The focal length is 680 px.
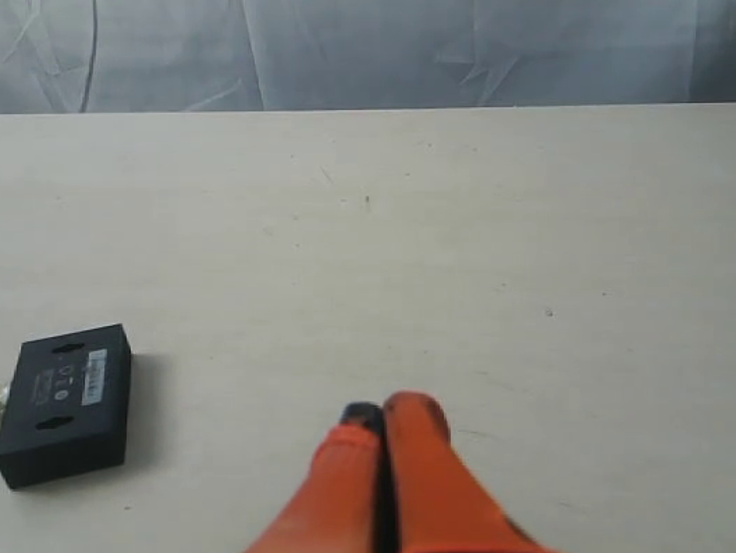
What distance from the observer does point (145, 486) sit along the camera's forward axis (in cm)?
32.9

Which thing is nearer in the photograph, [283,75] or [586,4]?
[586,4]

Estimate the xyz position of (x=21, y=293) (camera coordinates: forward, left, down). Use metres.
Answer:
(0.467, 0.232, 0.011)

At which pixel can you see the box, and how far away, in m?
[64, 403], 0.342 m

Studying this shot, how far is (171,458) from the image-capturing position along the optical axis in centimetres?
34.1

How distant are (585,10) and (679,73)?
0.407 feet

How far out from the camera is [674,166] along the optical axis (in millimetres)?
547

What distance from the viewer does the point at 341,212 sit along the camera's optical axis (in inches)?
20.73

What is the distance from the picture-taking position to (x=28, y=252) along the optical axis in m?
0.511

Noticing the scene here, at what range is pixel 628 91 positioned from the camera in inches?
29.55

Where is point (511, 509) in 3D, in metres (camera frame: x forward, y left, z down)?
(0.305, -0.063, 0.103)

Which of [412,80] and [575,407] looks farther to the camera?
[412,80]

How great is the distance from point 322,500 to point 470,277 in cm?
37.0

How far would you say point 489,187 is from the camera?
1.779 ft

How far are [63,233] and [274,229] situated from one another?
0.536 feet

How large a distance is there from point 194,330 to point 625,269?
275mm

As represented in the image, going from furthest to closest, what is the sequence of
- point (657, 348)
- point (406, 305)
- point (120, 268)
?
point (120, 268) > point (406, 305) > point (657, 348)

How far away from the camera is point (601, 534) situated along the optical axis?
0.292 metres
